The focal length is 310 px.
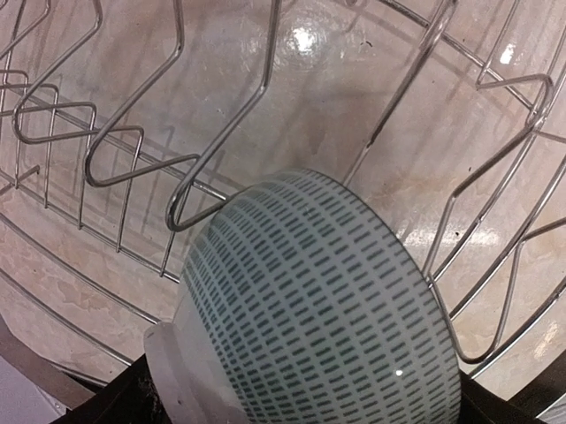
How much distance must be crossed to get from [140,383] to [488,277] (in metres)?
0.200

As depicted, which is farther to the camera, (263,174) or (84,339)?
(84,339)

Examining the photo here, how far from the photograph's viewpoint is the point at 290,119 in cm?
14.9

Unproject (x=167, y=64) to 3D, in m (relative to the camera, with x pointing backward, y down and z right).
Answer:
(-0.143, -0.077, -0.061)

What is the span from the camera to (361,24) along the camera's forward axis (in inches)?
4.95

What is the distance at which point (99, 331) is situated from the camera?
24.0 centimetres

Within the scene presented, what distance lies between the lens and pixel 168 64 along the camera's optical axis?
14.3 centimetres

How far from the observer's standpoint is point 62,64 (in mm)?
146

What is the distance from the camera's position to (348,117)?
0.476 ft

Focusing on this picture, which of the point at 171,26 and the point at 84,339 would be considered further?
the point at 84,339

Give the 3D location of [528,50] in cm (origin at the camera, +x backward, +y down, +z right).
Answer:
(-11.4, -8.6, 13.0)

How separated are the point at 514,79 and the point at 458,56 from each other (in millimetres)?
36

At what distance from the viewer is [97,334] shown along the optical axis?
242 mm

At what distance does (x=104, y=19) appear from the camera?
0.134m

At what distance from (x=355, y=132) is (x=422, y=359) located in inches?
4.65

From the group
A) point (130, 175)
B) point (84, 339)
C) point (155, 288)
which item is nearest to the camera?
point (130, 175)

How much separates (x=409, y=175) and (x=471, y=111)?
0.048 metres

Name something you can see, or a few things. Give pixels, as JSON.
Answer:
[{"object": "teal bowl", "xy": [318, 309]}]
